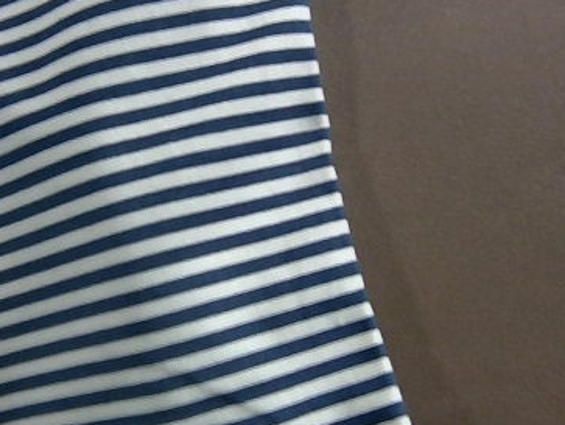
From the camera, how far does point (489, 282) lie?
0.527ft

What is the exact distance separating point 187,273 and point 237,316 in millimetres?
14

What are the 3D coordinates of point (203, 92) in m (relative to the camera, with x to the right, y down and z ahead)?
(-0.017, -0.026, 0.154)

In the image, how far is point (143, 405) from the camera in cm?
15.2

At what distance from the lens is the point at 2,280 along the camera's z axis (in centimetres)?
16.4

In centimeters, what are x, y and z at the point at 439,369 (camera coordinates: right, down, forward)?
(3.5, 3.5, 16.2)

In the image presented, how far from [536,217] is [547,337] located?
0.086 feet

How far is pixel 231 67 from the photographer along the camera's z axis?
0.509 ft

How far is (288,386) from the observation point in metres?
0.149

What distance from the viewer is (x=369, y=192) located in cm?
16.6

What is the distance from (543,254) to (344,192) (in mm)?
46

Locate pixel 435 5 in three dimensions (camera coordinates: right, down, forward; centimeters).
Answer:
(3.5, -4.8, 16.5)

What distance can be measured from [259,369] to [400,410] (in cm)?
3.1

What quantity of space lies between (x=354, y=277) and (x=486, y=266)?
0.031 meters

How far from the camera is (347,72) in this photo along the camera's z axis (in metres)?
0.168

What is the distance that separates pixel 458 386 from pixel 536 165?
52 mm

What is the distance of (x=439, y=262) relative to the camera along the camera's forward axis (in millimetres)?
163

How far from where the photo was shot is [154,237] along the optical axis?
0.151m
